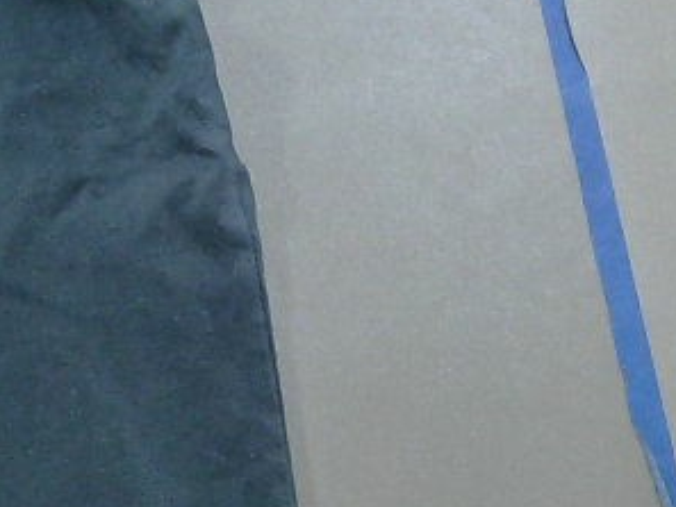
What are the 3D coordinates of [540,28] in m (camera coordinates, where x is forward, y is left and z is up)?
(0.367, -0.067, 0.074)

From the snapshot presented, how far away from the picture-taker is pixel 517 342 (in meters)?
0.319

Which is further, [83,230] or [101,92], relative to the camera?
[101,92]

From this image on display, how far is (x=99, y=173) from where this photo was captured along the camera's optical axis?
346 mm

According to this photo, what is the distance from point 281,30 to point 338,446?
150 millimetres

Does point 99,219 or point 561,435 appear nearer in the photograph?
point 561,435

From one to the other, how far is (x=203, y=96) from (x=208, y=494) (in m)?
0.133

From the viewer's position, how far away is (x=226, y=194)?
0.337 metres

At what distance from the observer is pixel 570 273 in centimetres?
32.8

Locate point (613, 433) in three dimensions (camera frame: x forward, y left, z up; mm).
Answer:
(305, -79, -52)

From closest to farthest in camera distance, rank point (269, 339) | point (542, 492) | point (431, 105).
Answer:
point (542, 492) → point (269, 339) → point (431, 105)

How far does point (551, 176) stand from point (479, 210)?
0.084 ft

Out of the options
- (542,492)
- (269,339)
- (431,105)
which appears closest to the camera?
(542,492)

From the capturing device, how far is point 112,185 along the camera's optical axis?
34.4 centimetres

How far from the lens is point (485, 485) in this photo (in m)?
0.300

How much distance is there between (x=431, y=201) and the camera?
34.1cm

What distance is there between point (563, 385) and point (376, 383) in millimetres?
54

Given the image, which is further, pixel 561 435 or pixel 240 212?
pixel 240 212

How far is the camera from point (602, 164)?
34.3cm

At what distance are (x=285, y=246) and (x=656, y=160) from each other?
119 millimetres

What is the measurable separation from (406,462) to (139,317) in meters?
0.093

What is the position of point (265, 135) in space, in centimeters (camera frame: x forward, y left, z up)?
(35.5, 2.4, 3.9)

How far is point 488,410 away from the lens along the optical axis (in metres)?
0.310
